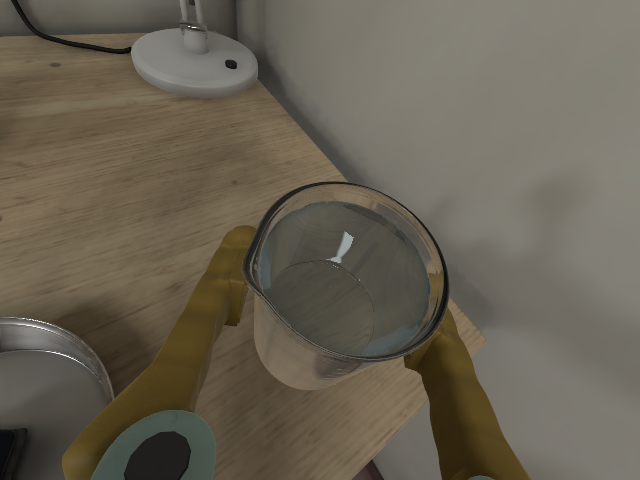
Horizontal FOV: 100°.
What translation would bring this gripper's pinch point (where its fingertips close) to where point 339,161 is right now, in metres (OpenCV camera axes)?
(0.024, -0.136, 0.269)

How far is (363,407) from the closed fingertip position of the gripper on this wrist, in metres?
0.124

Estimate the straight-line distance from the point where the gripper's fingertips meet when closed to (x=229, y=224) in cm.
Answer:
15.9

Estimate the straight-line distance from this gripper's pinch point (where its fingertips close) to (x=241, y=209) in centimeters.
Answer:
16.9

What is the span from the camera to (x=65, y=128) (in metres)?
0.285

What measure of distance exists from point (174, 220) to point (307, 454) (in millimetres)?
216

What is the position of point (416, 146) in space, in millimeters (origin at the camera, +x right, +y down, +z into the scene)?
(103, -99, 286)

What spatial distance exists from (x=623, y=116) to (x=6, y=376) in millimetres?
397

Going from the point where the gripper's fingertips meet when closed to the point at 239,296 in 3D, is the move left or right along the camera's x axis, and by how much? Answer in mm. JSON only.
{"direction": "left", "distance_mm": 35}

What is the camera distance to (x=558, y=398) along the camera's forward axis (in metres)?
0.262

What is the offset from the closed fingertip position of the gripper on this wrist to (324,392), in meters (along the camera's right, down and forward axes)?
(-0.002, 0.093, 0.062)

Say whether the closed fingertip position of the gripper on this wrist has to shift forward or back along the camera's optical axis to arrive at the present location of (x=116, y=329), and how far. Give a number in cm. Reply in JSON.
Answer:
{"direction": "forward", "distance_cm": 5.8}

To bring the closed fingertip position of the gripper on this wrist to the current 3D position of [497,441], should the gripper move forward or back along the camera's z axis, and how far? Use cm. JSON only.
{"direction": "back", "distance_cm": 6.7}

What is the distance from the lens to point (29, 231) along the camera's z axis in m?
0.218

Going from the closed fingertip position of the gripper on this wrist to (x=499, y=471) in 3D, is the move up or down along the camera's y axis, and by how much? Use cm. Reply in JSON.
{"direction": "down", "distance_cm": 3.4}

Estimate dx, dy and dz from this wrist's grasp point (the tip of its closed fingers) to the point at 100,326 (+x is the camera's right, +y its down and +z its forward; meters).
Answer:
(-0.162, 0.044, 0.057)

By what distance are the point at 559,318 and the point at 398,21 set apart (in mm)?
304

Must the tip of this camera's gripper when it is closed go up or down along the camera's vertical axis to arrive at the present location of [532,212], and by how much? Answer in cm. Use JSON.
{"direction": "up", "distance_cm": 4.0}

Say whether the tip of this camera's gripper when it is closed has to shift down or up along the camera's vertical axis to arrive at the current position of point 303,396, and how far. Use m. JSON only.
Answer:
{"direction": "down", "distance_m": 0.094}

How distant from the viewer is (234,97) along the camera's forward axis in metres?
0.376
